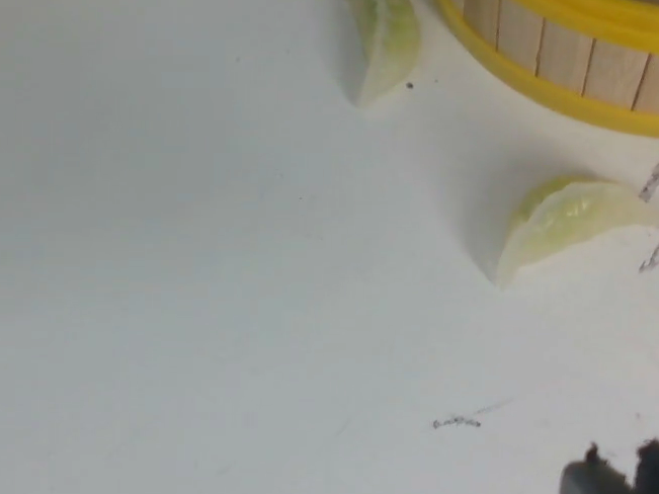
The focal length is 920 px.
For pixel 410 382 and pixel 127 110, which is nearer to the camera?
pixel 410 382

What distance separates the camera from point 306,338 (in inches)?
13.72

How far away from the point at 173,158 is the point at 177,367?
0.303 feet

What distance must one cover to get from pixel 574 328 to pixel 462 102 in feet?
0.34

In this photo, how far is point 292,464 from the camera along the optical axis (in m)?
0.33

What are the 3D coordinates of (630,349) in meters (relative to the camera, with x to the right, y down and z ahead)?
(0.105, 0.037, 0.331)

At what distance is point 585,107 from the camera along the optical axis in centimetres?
35.8

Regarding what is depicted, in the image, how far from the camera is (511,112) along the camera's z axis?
37.4cm

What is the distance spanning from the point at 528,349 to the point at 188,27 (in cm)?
20.5

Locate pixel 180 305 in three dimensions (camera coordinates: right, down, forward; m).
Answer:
(-0.059, 0.023, 0.361)

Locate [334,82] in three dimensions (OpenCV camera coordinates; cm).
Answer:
(0.2, -6.9, 39.1)

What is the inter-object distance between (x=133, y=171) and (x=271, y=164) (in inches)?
2.37

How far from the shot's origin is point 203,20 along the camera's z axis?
1.355 ft

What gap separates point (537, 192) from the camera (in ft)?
1.14

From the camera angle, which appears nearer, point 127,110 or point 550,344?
point 550,344

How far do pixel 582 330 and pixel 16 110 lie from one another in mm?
259

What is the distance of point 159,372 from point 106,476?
4.4 cm

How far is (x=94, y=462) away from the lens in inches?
13.39

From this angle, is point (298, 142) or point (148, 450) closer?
point (148, 450)

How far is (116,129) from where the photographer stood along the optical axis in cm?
39.8

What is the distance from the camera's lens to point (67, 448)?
344 mm
